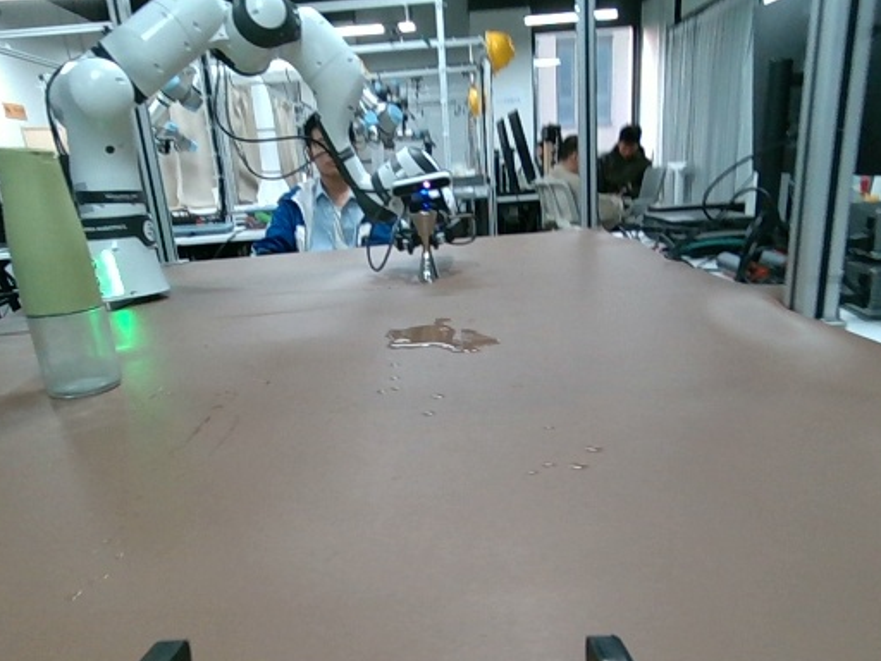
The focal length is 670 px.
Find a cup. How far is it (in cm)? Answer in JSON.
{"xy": [50, 260], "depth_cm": 61.1}
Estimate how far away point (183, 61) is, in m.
1.151
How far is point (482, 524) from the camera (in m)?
0.371
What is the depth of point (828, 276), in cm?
68.3
